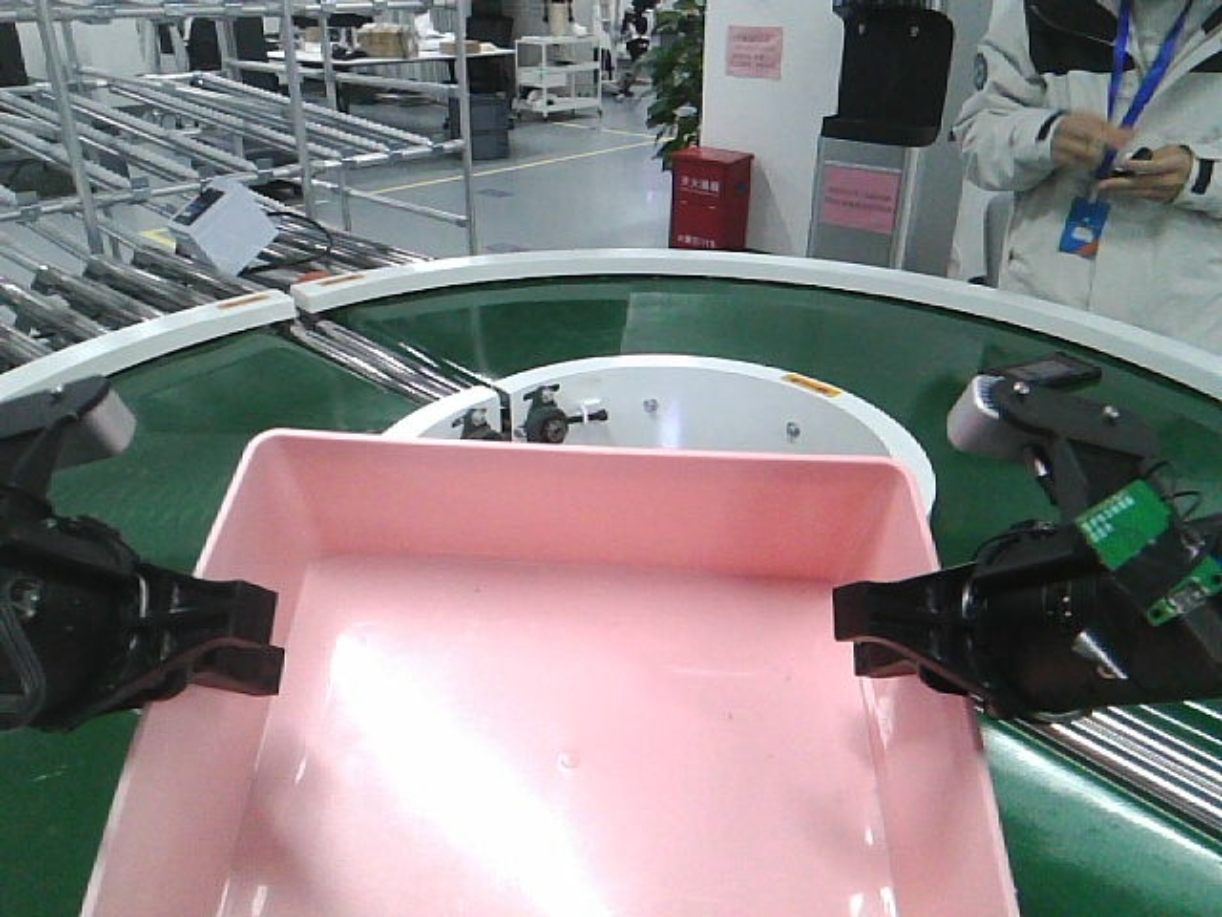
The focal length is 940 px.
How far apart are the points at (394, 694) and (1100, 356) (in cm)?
127.8
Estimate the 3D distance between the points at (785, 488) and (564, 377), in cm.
80.9
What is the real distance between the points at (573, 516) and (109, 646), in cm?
23.1
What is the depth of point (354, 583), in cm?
51.6
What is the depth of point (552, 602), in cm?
51.7
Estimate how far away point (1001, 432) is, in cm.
35.8
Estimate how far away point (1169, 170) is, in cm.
129.9
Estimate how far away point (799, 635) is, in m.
0.51
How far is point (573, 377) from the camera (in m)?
1.26
